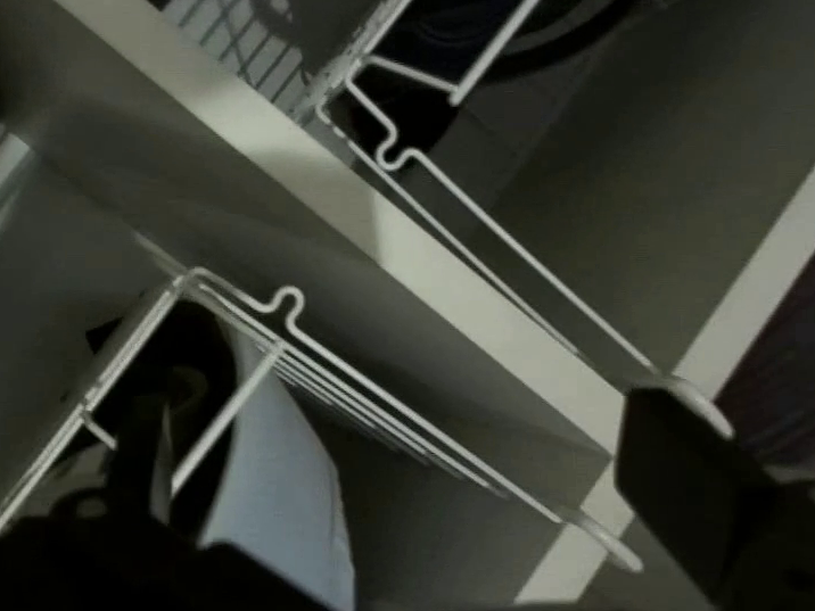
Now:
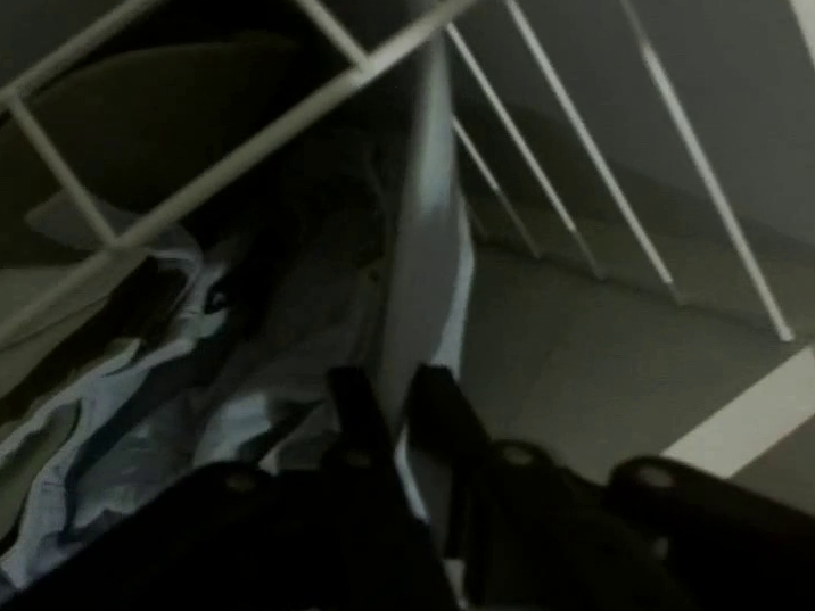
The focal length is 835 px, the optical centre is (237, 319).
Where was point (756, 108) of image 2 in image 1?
[482, 368]
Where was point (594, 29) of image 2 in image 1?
[378, 324]
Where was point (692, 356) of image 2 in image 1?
[514, 544]
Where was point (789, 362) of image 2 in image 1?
[564, 540]
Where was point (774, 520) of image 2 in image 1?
on the gripper
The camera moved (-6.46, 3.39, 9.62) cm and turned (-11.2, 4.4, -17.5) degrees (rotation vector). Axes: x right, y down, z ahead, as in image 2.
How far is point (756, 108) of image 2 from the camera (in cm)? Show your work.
Match in image 1: (482, 368)
Lens distortion: small
Corrected for the turn = (482, 368) rotated by (11.2, -4.4, 17.5) degrees = (414, 268)
Disparity in x = 414 - 756 = -342 px
Pixels from centre = 414 - 237 = 177 px
Depth = (focal length * move right - pixels from centre * move ahead) / disparity = (835 * (-6.46) - 177 * 9.62) / (-342) = (-5394.1 - 1702.74) / (-342) = -7096.84 / (-342) = 20.8 cm
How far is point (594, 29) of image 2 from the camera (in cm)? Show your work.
Match in image 1: (378, 324)
Lens distortion: small
Corrected for the turn = (378, 324) rotated by (11.2, -4.4, 17.5) degrees = (332, 195)
Disparity in x = 332 - 594 = -262 px
Pixels from centre = 332 - 237 = 95 px
Depth = (focal length * move right - pixels from centre * move ahead) / disparity = (835 * (-6.46) - 95 * 9.62) / (-262) = (-5394.1 - 913.9) / (-262) = -6308 / (-262) = 24.1 cm
